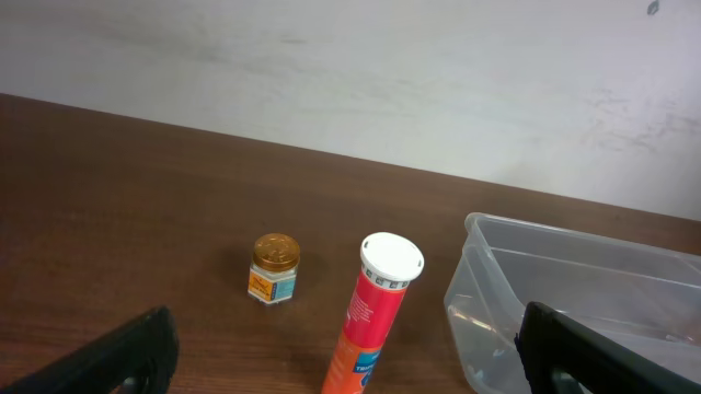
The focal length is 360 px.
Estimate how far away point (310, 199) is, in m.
0.485
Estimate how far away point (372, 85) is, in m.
0.580
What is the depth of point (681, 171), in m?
0.701
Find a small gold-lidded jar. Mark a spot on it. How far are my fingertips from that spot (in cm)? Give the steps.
Where the fingertips would meet: at (347, 323), depth ~ 9.5 cm
Small gold-lidded jar: at (276, 247), depth ~ 30.0 cm
Forward = object depth - fingertip depth = 30.0 - 9.5 = 20.5 cm
Right of the fingertips ~ -6.2 cm
Down from the fingertips ~ 0.8 cm
Straight-line distance = sqrt(forward**2 + right**2 + down**2) = sqrt(20.5**2 + (-6.2)**2 + 0.8**2) = 21.4 cm
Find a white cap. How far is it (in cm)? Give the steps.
Location: (392, 257)
Edge pixels: (361, 247), (422, 267)
Size in pixels = sqrt((422 - 361)**2 + (267 - 247)**2) = 64 px
Actual size ~ 3.2 cm
Distance from the camera = focal length * actual size / size in pixels = 360 * 3.2 / 64 = 18.0 cm
